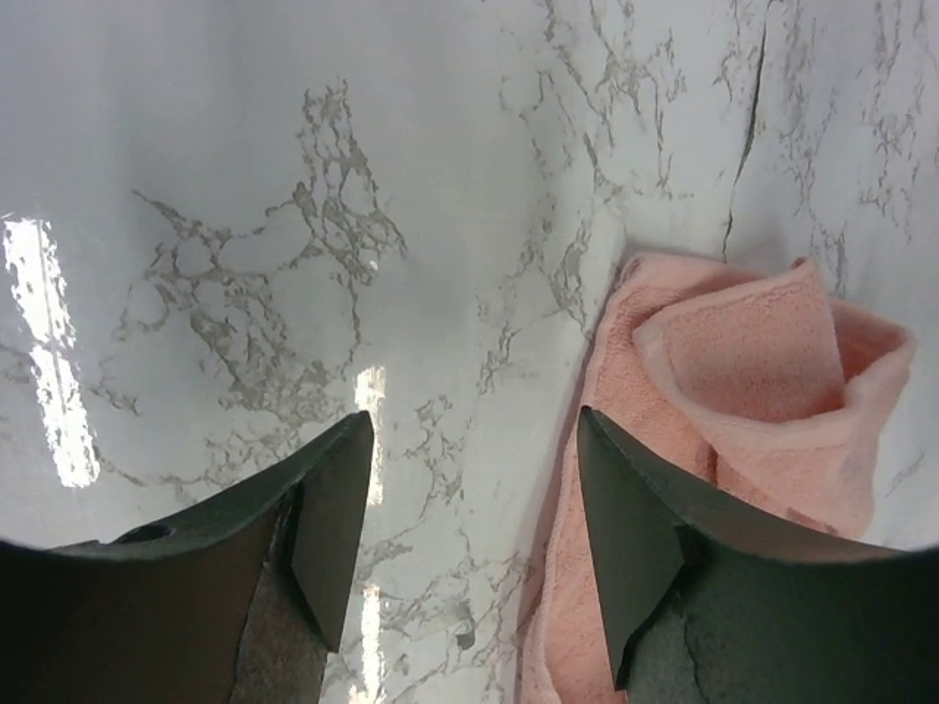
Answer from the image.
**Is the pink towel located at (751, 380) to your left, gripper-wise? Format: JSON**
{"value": false}

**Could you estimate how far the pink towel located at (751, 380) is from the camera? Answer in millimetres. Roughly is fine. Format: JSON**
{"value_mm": 219}

